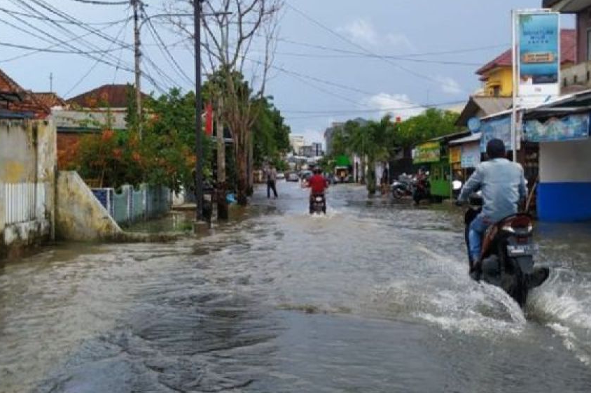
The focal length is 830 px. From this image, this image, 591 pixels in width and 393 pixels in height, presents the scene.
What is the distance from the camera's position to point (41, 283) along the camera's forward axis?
37.7 feet

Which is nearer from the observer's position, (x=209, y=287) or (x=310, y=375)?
(x=310, y=375)

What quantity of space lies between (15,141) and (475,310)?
36.1ft

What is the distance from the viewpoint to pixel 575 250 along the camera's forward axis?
15076 mm

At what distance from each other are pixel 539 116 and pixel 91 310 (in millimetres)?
17271

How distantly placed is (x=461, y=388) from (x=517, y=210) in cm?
351

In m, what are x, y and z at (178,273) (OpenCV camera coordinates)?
(-1.74, 1.15, 12.45)

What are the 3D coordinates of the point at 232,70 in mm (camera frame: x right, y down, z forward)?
(-2944, -5962, 39427)

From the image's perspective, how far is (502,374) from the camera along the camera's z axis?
5.95 meters

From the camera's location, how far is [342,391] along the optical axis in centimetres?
567

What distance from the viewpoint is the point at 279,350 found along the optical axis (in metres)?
6.98

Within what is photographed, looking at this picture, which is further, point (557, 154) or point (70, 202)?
point (557, 154)

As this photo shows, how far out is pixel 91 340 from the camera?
25.1 ft

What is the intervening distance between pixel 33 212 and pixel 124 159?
6.67 meters

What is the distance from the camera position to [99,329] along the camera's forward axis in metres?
8.21

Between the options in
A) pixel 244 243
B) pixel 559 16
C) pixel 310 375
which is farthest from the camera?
pixel 559 16

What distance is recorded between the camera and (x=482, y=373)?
6.02 metres

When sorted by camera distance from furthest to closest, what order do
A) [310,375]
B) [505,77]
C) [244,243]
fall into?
1. [505,77]
2. [244,243]
3. [310,375]

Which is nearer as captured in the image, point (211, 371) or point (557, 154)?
point (211, 371)

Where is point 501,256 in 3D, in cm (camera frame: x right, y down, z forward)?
(214, 62, 853)

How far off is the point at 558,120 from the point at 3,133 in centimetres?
1397

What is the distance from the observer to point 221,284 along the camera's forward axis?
11.1 meters

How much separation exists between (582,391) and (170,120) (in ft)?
103
